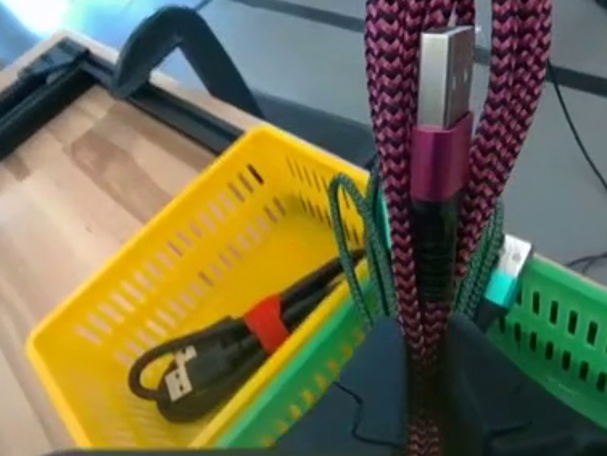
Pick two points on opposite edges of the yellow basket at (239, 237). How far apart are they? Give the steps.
Real size ≈ 15.3 cm
Edges: (70, 430), (341, 159)
Size in the image = √((341 − 70)² + (430 − 159)²) = 383 px
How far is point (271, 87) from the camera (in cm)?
195.3
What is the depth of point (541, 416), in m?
0.065
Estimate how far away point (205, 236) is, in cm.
26.7
